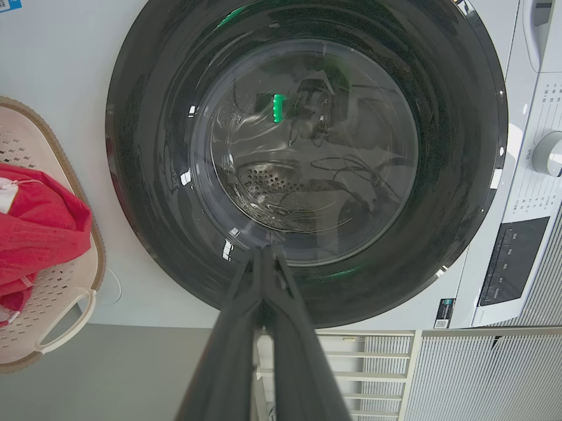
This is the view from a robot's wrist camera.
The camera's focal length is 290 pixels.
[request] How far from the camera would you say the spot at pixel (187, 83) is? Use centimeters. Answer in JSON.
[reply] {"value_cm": 30.5}
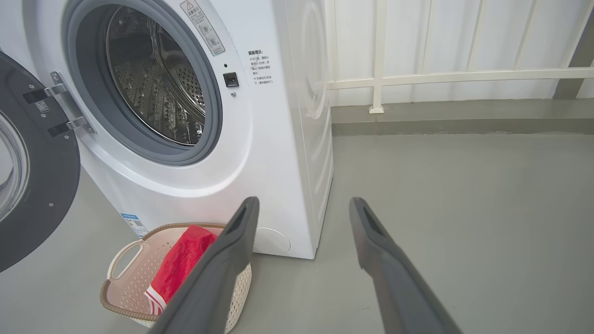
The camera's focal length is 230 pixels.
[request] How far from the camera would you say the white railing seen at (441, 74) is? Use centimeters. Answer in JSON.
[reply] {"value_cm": 95.3}
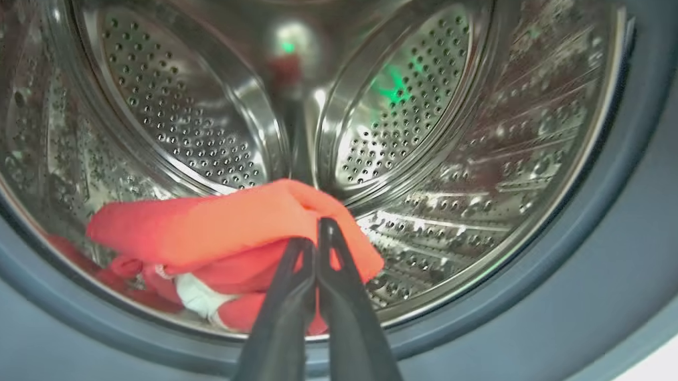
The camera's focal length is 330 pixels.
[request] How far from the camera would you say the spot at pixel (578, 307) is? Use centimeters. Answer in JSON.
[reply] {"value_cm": 15.8}
